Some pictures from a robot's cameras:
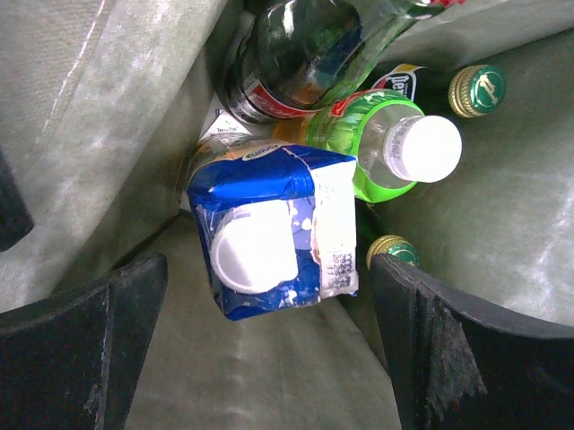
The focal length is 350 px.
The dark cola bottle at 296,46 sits 0.144 m from the camera.
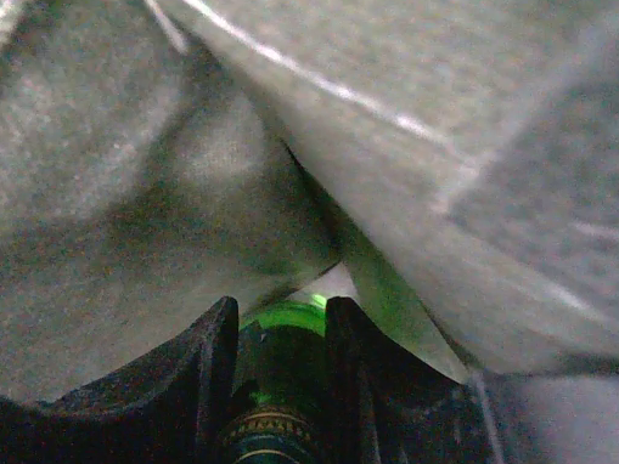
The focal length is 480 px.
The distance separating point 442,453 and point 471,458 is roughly 0.002 m.
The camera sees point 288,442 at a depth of 0.085 m.
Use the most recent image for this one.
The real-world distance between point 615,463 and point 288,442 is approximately 0.064 m.
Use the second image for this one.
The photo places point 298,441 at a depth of 0.085 m.
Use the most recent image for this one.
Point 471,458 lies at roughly 0.031 m from the camera.
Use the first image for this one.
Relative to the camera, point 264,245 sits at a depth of 0.127 m.
